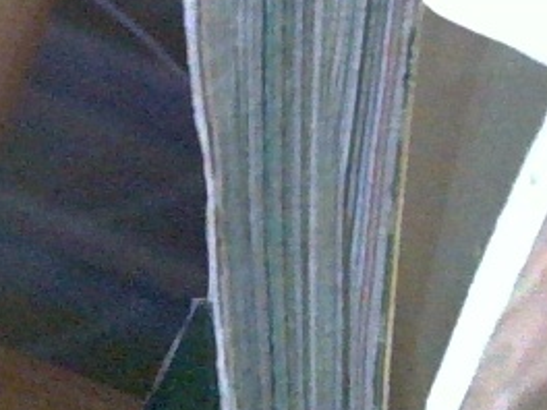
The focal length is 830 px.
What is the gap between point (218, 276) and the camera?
0.07 metres

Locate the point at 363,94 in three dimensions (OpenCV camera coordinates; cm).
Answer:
(0.7, -0.9, 6.6)

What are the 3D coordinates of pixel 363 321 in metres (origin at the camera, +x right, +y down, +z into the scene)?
(0.007, 0.009, 0.069)

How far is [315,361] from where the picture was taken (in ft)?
0.23

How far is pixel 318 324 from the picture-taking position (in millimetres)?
69

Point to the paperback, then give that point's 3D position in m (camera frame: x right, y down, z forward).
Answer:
[318,160], at (0.003, -0.004, 0.066)

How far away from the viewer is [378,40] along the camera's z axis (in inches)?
2.55

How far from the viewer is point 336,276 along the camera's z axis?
6.8 centimetres

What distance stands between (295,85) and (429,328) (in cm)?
2.6

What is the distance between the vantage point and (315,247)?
6.8cm

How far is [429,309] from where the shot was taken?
0.08 m

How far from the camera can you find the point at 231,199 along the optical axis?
0.216ft
